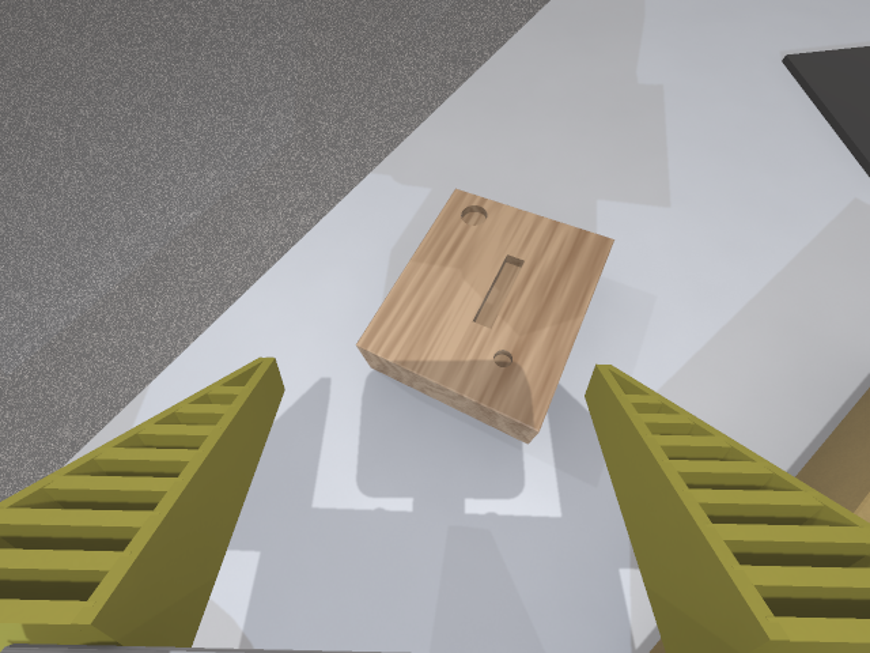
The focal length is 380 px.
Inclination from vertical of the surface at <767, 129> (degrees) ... 90
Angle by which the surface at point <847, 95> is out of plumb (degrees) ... 90
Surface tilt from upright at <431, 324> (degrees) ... 90
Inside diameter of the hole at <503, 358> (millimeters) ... 7
